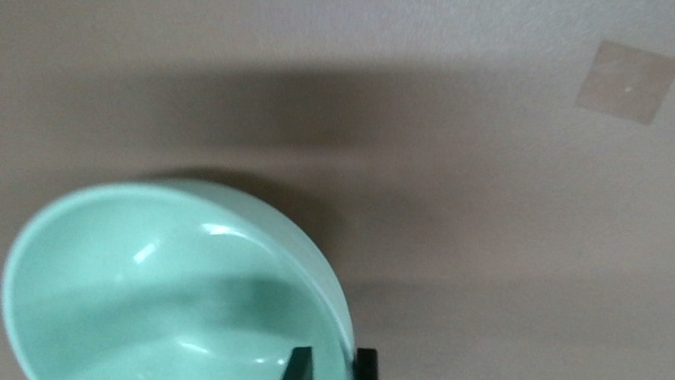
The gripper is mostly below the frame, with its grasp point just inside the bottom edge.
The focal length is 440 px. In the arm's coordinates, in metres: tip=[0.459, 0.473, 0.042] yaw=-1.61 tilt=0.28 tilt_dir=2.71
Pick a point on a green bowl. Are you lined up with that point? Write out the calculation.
Green bowl: at (171, 304)
Going straight down, the gripper lands at: (339, 359)
Error right in the image ≈ -0.082 m
Error up in the image ≈ 0.004 m
Image right, in the arm's axes = (cos(yaw), sin(yaw)) = (cos(-1.61), sin(-1.61)) = (-0.039, -0.999)
Image up, in the arm's axes = (-sin(yaw), cos(yaw)) = (0.999, -0.039)
Move = error right × image right + error up × image up = -0.082 × (-0.039, -0.999) + 0.004 × (0.999, -0.039) = (0.007, 0.082) m
New position = tip + move = (0.459, 0.473) + (0.007, 0.082) = (0.466, 0.555) m
Distance to move = √(0.007² + 0.082²) = 0.082 m
Lined up (within 0.02 m)? 0.082 ≥ 0.02, so no
